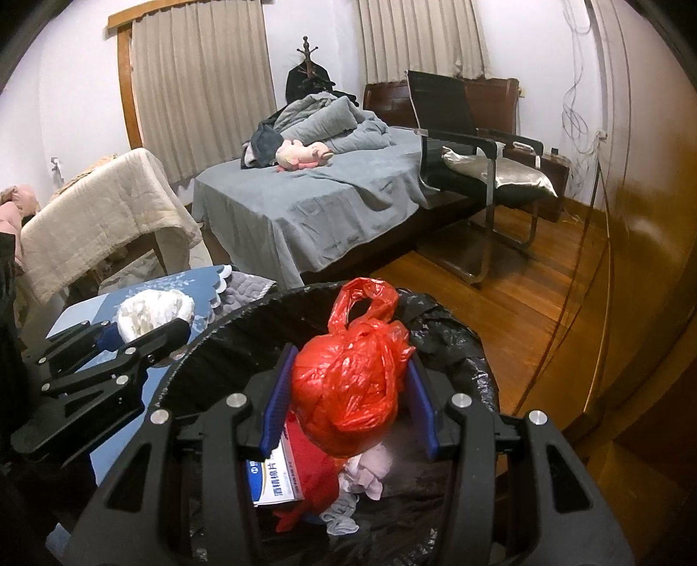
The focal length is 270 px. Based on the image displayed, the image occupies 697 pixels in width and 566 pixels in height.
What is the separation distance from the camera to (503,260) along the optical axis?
120.7 centimetres

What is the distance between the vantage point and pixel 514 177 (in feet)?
2.655

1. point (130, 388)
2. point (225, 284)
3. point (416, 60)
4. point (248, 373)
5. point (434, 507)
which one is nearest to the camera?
point (130, 388)

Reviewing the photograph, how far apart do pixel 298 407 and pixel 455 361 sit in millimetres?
160

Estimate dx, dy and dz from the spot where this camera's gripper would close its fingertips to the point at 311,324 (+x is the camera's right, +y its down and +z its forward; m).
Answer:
(-0.051, 0.014, 0.214)

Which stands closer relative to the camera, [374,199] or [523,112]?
[374,199]

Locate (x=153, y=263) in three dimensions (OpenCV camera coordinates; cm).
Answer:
(-148.1, -16.9, 161.7)

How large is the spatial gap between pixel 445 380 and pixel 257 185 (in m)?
1.137

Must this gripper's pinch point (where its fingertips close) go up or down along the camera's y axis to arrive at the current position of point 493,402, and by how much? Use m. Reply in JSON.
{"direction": "down", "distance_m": 0.055}

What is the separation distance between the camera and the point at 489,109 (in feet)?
5.261

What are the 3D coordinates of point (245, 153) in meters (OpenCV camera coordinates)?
(-0.701, -0.887, 1.546)

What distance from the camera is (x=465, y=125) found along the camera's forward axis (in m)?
1.089

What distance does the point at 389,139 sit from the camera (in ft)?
4.987

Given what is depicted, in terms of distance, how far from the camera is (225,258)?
159.0 centimetres

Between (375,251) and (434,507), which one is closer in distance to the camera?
(434,507)

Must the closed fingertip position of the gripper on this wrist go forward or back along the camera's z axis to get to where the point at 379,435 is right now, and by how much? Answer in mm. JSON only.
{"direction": "back", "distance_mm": 32}

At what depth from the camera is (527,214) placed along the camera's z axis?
1.607 metres

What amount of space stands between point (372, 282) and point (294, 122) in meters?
1.763

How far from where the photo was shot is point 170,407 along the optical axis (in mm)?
219

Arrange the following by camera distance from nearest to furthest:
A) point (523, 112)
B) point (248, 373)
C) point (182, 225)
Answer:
point (248, 373)
point (182, 225)
point (523, 112)

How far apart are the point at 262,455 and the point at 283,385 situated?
1.31 inches

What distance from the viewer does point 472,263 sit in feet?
3.873

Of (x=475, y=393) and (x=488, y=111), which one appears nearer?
(x=475, y=393)

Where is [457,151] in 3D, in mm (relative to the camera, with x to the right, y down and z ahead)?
(520, -650, 1101)

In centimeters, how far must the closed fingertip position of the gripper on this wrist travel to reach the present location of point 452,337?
13.8

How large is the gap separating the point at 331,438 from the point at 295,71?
3.316 metres

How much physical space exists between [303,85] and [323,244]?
243.5 centimetres
